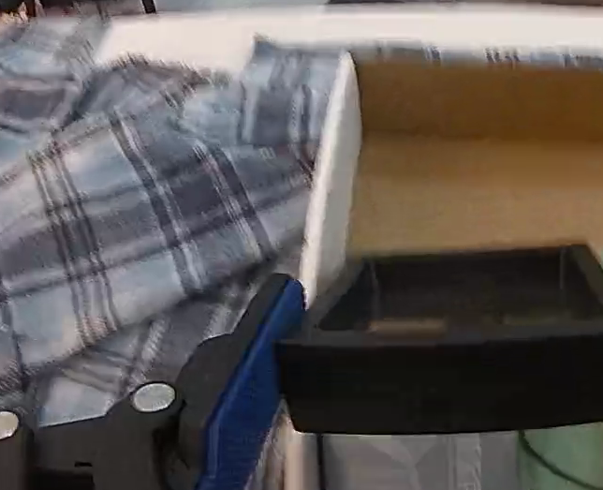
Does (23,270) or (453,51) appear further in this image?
(453,51)

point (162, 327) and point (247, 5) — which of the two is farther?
point (247, 5)

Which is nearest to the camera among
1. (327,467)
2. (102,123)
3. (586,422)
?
(586,422)

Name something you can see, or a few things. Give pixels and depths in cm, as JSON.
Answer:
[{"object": "open cardboard box", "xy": [331, 175], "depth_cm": 18.1}, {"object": "blue plaid shirt", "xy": [27, 213], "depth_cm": 22.1}]

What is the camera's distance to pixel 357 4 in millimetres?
1481

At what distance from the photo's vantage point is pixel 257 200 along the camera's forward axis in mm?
225

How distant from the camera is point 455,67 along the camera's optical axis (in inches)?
8.01

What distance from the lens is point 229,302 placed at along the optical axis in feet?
0.690

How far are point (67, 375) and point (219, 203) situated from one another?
9.0 cm

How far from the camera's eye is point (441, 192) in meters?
0.216

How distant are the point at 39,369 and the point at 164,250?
0.068 metres

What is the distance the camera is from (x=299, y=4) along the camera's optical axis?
62.03 inches

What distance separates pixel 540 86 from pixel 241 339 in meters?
0.164

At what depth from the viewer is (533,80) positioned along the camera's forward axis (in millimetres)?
201

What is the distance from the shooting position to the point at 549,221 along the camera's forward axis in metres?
0.203

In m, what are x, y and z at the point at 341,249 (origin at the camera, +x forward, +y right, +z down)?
(0.193, 0.013, 0.002)

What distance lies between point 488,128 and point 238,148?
0.104 meters

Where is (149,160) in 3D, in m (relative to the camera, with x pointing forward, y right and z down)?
(0.231, -0.064, -0.032)
